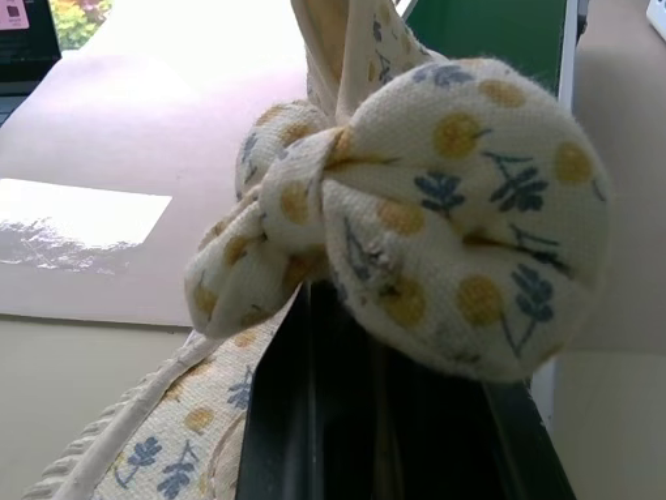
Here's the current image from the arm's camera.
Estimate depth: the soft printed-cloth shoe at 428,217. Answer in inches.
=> About 2.2 in
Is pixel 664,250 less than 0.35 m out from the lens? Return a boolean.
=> True
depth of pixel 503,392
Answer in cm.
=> About 6.5 cm
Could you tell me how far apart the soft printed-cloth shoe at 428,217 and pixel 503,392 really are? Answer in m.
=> About 0.025 m
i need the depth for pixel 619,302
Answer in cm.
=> About 22.5 cm
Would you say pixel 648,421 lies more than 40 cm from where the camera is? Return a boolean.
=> False
